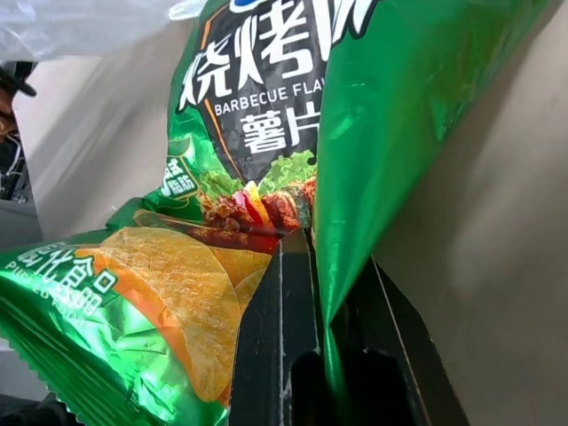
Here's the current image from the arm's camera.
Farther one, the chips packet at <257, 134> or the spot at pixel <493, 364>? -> Between the chips packet at <257, 134> and the spot at pixel <493, 364>, the one lying at greater depth is the chips packet at <257, 134>.
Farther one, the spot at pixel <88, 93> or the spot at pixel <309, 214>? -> Between the spot at pixel <88, 93> and the spot at pixel <309, 214>, the one lying at greater depth is the spot at pixel <88, 93>.
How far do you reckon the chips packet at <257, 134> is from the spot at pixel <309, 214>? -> The chips packet at <257, 134> and the spot at pixel <309, 214> sit about 30 mm from each other.
